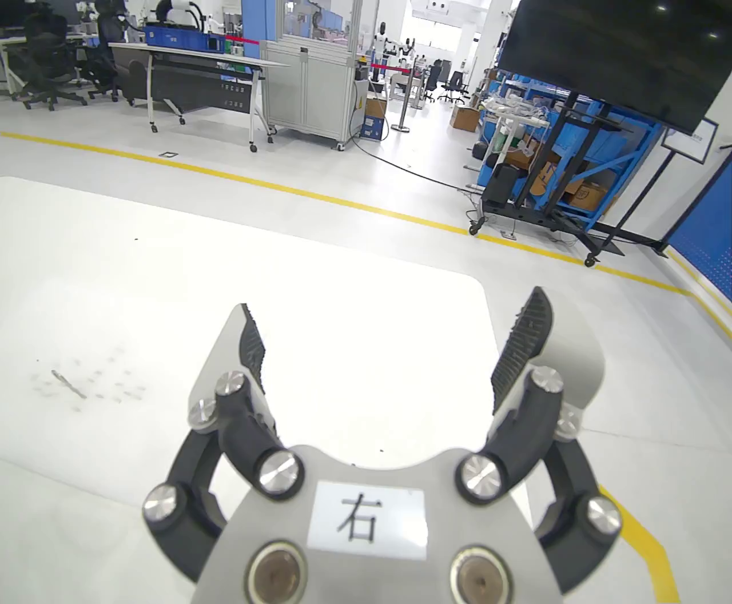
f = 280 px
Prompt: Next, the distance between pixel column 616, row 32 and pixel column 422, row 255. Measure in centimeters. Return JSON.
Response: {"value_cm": 166.3}

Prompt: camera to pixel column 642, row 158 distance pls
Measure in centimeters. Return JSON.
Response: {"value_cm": 209.9}

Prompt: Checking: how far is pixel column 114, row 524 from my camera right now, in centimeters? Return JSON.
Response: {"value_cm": 18.9}

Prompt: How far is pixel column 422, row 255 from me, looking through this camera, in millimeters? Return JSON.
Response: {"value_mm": 1781}

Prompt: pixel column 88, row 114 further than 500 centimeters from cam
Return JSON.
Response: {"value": false}

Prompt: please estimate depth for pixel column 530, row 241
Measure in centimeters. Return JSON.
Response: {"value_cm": 213.9}

